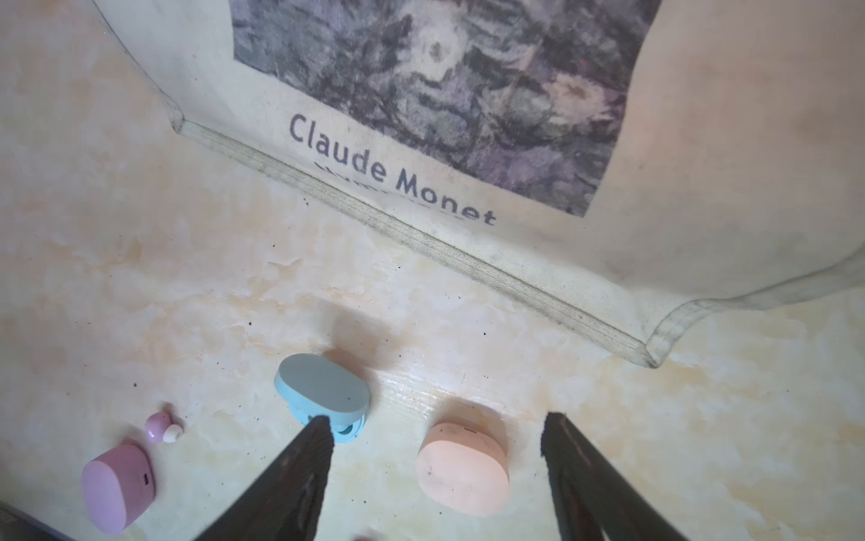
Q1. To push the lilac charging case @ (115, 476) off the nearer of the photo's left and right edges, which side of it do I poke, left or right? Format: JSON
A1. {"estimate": "right"}

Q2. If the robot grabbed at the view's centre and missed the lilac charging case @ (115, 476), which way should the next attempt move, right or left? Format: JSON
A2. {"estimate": "left"}

